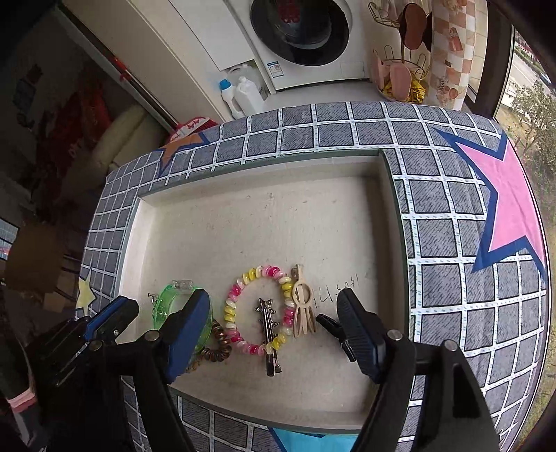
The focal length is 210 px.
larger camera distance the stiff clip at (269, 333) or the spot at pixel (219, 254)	The spot at pixel (219, 254).
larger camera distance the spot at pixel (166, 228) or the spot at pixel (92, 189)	The spot at pixel (92, 189).
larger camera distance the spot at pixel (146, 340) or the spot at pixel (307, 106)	The spot at pixel (307, 106).
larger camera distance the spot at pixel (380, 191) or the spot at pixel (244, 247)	The spot at pixel (244, 247).
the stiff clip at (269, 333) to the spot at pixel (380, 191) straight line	15 cm.
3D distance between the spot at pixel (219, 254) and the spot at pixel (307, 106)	20 cm.
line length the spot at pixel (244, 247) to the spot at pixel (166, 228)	12 cm.
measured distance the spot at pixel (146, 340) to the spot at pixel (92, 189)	135 cm.
